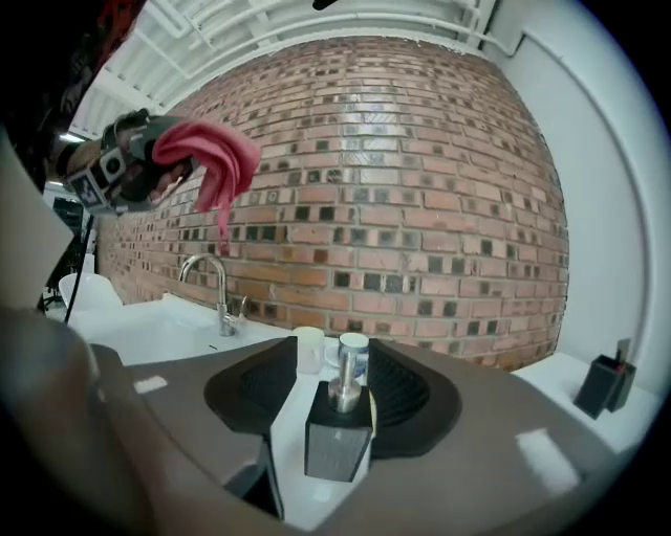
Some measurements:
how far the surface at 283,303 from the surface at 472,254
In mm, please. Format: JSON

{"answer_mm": 590}

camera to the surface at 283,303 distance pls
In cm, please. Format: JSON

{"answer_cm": 47.3}

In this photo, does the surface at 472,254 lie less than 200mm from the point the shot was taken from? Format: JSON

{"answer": false}

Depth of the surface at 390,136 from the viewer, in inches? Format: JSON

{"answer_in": 16.5}

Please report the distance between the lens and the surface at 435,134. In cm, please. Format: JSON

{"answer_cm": 39.1}

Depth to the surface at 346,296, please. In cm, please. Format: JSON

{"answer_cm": 44.0}

